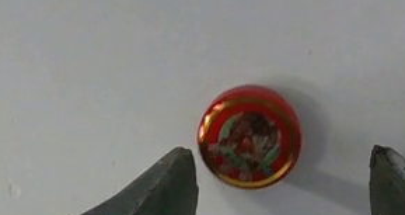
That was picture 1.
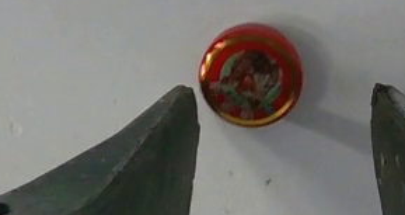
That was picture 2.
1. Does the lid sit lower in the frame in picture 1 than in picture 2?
yes
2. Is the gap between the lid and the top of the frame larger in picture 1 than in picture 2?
yes
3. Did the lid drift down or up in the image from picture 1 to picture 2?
up
